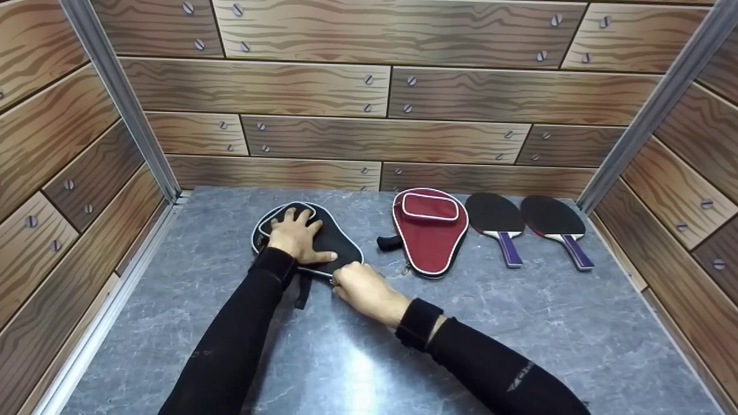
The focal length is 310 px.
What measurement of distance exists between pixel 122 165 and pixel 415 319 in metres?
0.737

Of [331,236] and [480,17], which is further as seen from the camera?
[331,236]

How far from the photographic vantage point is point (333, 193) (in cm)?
89.3

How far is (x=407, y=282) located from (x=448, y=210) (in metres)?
0.217

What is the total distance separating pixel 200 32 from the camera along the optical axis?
2.054 ft

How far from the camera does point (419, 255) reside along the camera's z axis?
2.389ft

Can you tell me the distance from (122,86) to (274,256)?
1.723 feet

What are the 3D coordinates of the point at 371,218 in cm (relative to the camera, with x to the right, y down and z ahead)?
(3.8, 4.6, 82.9)

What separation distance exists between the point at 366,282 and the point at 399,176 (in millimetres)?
392

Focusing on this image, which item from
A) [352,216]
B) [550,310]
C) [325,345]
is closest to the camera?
[325,345]

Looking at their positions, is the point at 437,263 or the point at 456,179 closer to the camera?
the point at 437,263

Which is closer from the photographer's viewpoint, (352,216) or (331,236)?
(331,236)

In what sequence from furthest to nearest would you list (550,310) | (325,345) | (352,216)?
(352,216) → (550,310) → (325,345)

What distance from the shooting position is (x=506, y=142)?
0.790m

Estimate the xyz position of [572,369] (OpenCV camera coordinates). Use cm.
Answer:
(39.6, 31.1, 57.7)

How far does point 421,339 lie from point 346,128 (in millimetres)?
500

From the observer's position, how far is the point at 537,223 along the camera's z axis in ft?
2.673

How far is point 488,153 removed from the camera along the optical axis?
0.819m

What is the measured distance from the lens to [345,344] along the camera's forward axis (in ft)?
1.951

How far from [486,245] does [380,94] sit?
0.444 m

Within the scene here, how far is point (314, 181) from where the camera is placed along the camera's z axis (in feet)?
2.936

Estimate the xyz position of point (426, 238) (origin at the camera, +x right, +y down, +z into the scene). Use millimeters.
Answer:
(170, 92, 763)

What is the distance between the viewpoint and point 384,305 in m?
0.530
